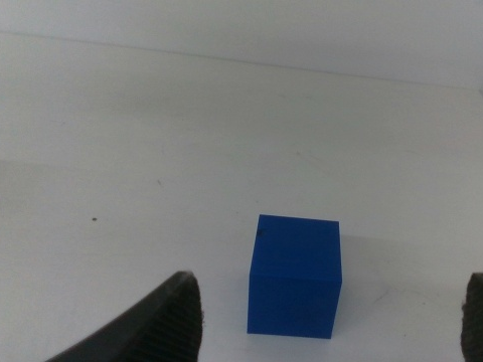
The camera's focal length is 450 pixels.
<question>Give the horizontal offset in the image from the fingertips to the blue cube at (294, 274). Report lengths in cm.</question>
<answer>left 1.4</answer>
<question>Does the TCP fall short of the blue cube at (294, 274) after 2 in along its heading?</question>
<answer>Yes</answer>
